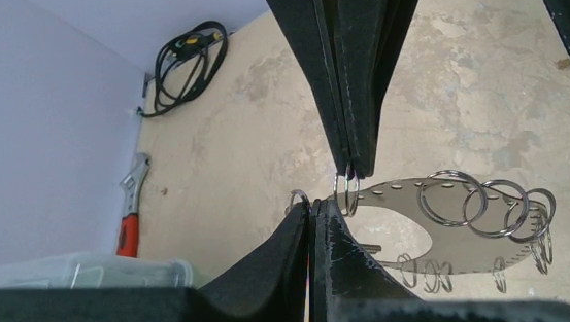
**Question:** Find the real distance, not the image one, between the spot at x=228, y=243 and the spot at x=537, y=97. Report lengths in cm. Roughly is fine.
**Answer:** 41 centimeters

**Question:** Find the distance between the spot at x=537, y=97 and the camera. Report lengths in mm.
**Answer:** 398 millimeters

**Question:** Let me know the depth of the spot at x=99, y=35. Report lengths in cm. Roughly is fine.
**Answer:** 90 centimeters

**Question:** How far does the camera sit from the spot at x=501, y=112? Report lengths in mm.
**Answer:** 417 millimeters

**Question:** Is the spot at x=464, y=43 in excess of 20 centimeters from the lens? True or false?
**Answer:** true

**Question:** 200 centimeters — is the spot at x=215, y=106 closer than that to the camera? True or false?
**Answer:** true

